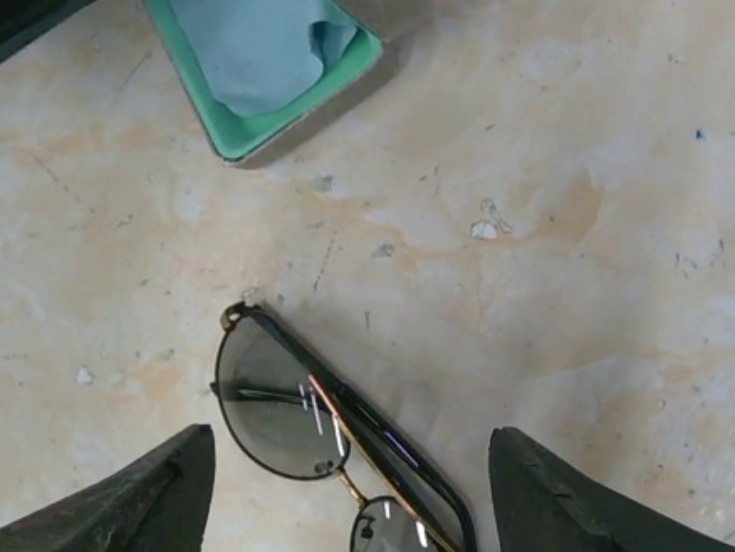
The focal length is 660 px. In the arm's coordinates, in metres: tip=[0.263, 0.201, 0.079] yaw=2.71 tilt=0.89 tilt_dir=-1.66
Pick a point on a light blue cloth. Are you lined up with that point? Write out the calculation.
Light blue cloth: at (265, 32)
Where the gripper would land if it went straight down: (434, 401)
Error right in the picture: about -0.055 m
Error up in the picture: about 0.120 m
Picture right, in the arm's axes = (cos(yaw), sin(yaw)) = (cos(2.71), sin(2.71)) = (-0.908, 0.418)
Picture up, in the arm's axes = (-sin(yaw), cos(yaw)) = (-0.418, -0.908)
Move = error right * picture right + error up * picture up = -0.055 * (-0.908, 0.418) + 0.120 * (-0.418, -0.908) = (0.000, -0.132) m
New position = tip + move = (0.263, 0.201) + (0.000, -0.132) = (0.263, 0.069) m
Length of the move = sqrt(0.000^2 + (-0.132)^2) = 0.132 m
Lined up (within 0.02 m)? 0.132 >= 0.02, so no
